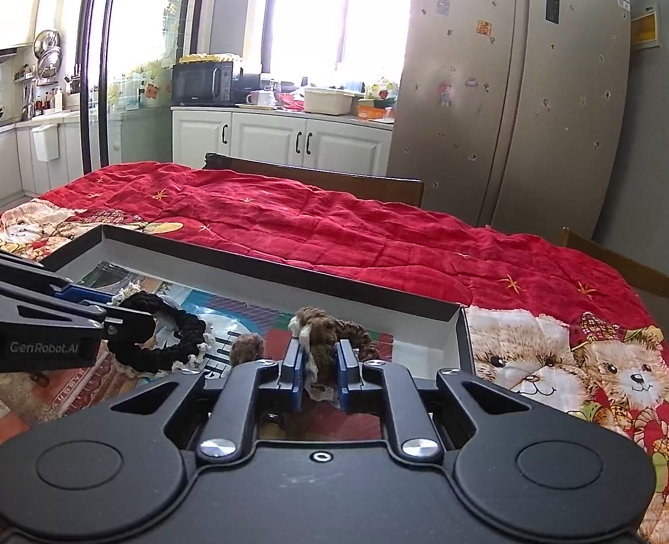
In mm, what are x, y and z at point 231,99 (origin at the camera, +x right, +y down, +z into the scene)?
(-569, -963, 1684)

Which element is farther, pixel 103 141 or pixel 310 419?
pixel 103 141

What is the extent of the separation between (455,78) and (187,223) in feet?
3.59

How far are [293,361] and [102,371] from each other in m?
0.15

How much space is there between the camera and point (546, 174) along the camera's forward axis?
1.08 m

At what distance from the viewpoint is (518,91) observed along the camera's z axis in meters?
0.98

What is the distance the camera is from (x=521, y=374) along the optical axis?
22.2 centimetres

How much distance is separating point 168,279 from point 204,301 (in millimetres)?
45

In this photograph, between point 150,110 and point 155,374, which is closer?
point 155,374

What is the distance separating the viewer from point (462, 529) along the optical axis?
0.120 feet

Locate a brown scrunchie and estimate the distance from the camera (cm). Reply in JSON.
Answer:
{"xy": [322, 336], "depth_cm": 13.5}

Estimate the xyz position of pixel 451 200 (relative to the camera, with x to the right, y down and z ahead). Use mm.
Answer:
(447, -269, 1239)

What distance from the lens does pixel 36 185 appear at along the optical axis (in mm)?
2213

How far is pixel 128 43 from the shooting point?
55.15 inches

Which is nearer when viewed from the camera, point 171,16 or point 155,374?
point 155,374

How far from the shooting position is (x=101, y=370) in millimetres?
172

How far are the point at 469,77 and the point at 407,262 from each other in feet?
3.38

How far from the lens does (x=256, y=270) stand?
25.0cm
